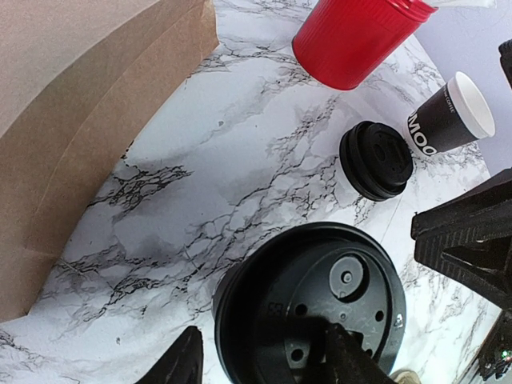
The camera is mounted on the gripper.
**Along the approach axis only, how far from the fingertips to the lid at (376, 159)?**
~17.6 centimeters

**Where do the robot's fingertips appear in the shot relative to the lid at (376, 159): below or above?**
Below

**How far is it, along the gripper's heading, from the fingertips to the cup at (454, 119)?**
~20.0 centimeters

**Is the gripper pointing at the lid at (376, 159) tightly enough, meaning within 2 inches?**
No

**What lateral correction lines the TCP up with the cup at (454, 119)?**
Right 22.0 centimeters

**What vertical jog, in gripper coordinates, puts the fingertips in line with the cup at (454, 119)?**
Up 6.5 centimeters

